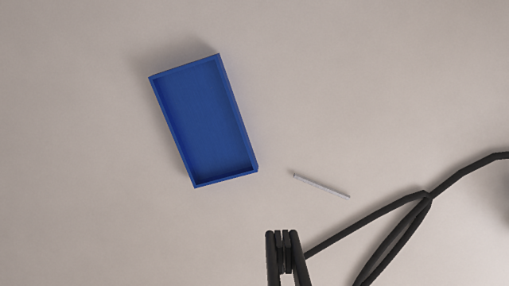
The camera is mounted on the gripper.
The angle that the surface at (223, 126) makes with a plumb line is 90°.
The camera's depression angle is 69°.
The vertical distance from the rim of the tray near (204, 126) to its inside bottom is 0.3 in.
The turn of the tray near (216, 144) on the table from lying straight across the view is 72°.
